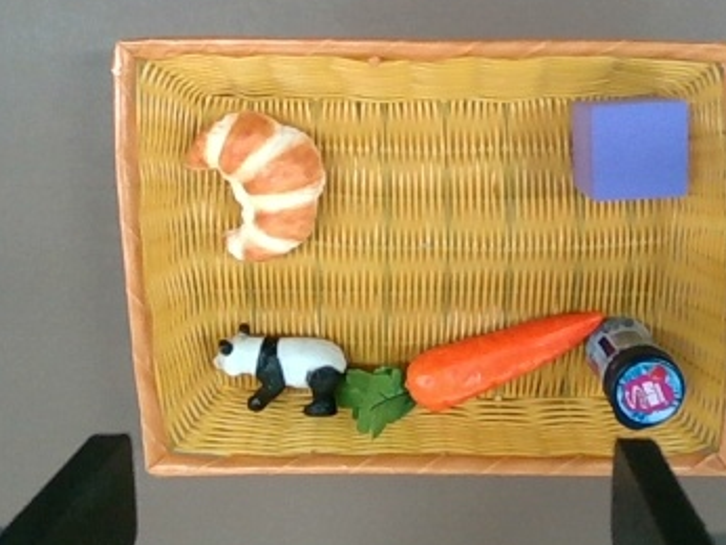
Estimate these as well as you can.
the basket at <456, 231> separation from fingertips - 0.411 metres
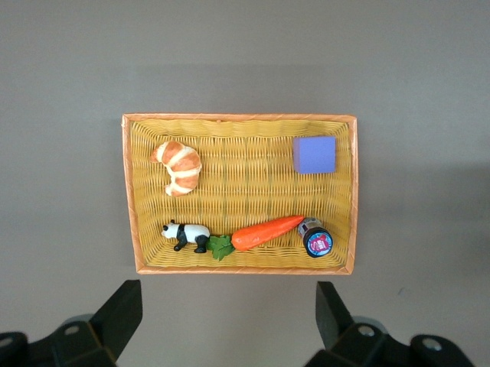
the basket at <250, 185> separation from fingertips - 0.409 metres
